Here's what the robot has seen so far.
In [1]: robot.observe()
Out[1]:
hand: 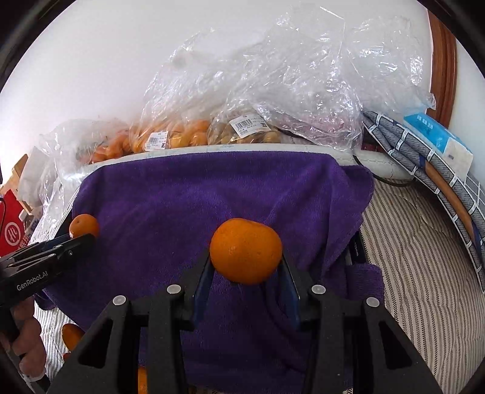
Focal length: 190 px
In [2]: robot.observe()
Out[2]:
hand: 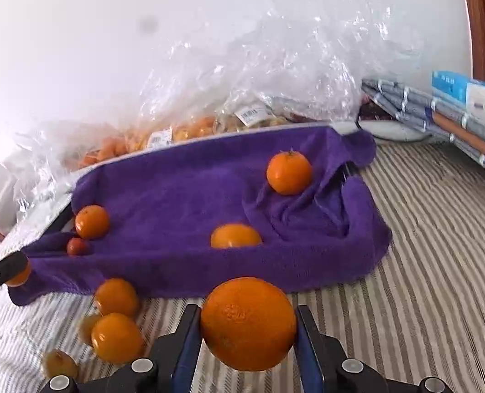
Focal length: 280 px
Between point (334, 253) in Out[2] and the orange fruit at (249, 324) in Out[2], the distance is 84 mm.
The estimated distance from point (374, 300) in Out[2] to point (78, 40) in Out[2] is 643 mm.
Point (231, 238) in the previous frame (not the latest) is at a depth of 102 mm.
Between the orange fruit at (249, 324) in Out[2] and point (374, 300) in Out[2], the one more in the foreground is the orange fruit at (249, 324) in Out[2].
